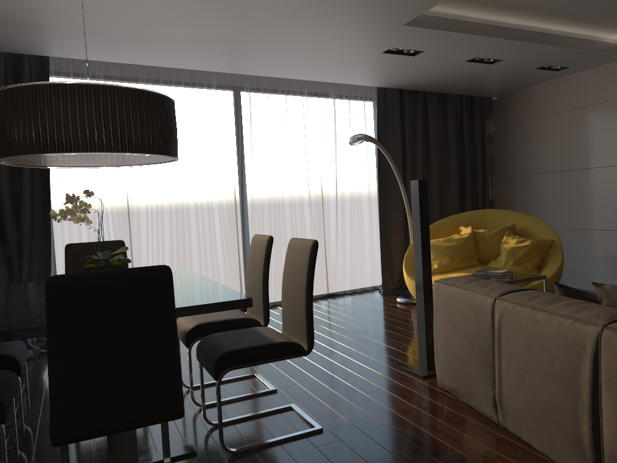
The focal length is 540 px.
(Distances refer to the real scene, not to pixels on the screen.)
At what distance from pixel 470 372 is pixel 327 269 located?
3.94 m

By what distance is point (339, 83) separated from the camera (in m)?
6.02

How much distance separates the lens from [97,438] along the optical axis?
9.50 ft

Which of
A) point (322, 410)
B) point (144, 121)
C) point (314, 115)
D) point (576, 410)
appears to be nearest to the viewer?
point (576, 410)

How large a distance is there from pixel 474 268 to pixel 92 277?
153 inches

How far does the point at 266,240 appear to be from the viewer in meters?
3.39

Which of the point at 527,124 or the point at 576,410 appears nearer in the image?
the point at 576,410

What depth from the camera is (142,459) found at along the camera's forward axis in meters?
2.57

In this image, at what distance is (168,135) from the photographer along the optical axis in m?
2.72

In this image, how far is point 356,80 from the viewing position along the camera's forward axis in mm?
5888

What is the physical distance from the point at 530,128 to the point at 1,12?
5564 millimetres

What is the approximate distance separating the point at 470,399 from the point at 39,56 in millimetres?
4587

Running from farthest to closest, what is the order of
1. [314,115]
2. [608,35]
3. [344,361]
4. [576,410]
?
[314,115] > [608,35] > [344,361] > [576,410]

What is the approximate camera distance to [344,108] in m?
6.64

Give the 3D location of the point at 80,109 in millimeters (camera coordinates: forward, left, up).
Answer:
(2419, 974, 526)

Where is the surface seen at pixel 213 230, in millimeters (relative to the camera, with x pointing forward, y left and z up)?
(5925, 1017, 14)

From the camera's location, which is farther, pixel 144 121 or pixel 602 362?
pixel 144 121

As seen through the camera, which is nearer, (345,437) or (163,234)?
(345,437)

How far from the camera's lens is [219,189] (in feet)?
19.5

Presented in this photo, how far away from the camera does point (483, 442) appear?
2427 millimetres

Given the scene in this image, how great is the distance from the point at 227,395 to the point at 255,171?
322 cm

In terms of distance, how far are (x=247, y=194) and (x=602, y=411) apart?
15.4 ft

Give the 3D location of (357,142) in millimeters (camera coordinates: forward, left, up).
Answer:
(4754, -438, 794)
